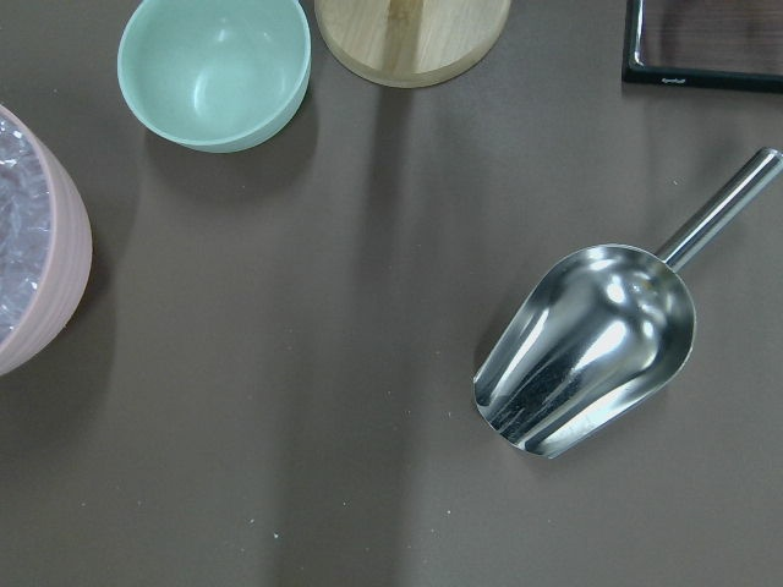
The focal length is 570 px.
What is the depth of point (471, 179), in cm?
40.9
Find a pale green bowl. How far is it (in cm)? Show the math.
Position in the image: (213, 72)
Opposite edges: (119, 76), (308, 76)
Size in the image = 308 − 119 = 189 px
Physical size ≈ 13.1 cm
Depth = focal length × physical size ÷ size in the image = 570 × 13.1 ÷ 189 = 39.5 cm
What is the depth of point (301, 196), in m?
0.419
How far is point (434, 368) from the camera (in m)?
0.391
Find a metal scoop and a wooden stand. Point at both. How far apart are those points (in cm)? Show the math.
Metal scoop: at (600, 336), depth ≈ 35.9 cm
Wooden stand: at (400, 43), depth ≈ 42.0 cm
Gap across the image ≈ 24.7 cm
Depth gap = 42.0 − 35.9 = 6.1 cm
Straight-line distance = √(gap across the image² + depth gap²) = √(24.7² + 6.1²) = 25.4 cm
